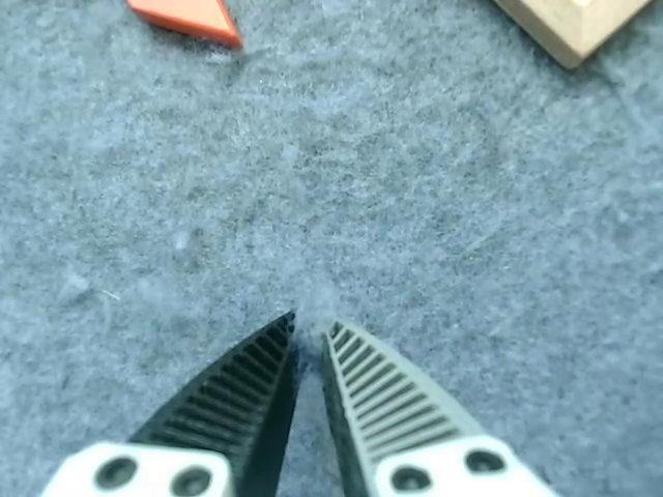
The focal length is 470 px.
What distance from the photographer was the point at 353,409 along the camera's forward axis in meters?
0.09

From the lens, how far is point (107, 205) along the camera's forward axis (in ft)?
0.47

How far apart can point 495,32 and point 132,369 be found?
0.14 meters

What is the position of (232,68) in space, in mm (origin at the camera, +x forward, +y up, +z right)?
(140, 53, -29)

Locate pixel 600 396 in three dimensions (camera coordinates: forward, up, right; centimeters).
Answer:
(12.3, -3.9, 7.1)

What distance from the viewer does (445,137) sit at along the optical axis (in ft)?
0.43

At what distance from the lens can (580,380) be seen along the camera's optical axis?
0.12 metres

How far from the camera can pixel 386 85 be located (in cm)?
13.4

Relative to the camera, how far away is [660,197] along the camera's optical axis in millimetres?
124

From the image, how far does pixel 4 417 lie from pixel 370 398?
0.12 meters

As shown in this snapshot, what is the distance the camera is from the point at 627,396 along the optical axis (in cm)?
12.2

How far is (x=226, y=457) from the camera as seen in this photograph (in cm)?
7.9

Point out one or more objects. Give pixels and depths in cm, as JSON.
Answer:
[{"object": "orange parallelogram", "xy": [188, 17], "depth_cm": 13.3}]

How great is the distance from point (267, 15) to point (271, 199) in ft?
0.18

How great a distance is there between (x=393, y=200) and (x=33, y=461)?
13.3 cm
